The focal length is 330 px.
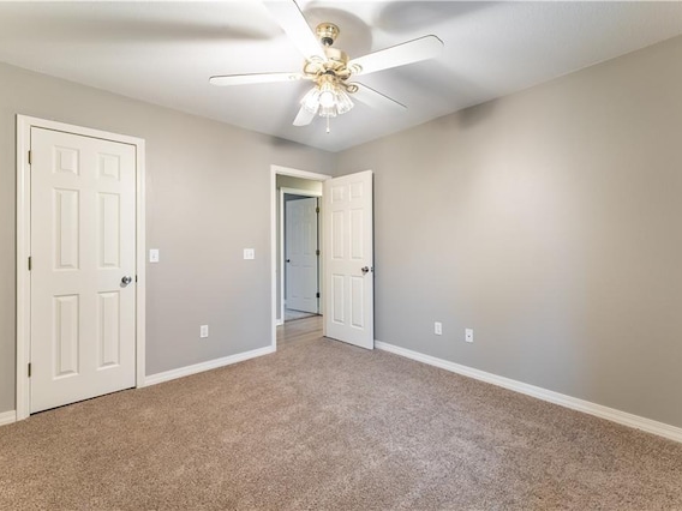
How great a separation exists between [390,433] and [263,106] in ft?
9.04

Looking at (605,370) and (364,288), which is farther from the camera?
(364,288)

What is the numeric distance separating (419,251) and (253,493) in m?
2.46

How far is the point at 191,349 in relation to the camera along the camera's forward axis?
3.11 metres

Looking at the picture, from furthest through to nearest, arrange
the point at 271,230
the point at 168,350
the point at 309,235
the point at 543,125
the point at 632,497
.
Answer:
the point at 309,235
the point at 271,230
the point at 168,350
the point at 543,125
the point at 632,497

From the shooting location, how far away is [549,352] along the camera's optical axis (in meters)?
2.43

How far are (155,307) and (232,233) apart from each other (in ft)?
3.20

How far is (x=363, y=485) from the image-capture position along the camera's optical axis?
1.60 meters

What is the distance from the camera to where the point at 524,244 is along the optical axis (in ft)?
8.41

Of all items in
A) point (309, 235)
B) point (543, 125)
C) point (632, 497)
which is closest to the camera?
point (632, 497)

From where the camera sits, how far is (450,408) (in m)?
2.35

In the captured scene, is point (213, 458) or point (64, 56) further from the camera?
point (64, 56)

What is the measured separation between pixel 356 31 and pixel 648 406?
292cm

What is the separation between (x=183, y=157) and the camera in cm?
306

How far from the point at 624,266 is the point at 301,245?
4723mm

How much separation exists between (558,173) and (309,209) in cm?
411

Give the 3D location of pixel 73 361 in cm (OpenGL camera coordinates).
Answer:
(-201, -80, -253)

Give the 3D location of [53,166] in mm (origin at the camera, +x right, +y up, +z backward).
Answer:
(-2070, 646, -2431)

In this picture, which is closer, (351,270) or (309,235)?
(351,270)

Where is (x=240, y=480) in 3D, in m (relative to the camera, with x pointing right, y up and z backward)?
(-0.50, -1.13, -1.66)

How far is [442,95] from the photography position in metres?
2.68

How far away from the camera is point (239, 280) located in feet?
11.3

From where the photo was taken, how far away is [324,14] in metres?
1.77
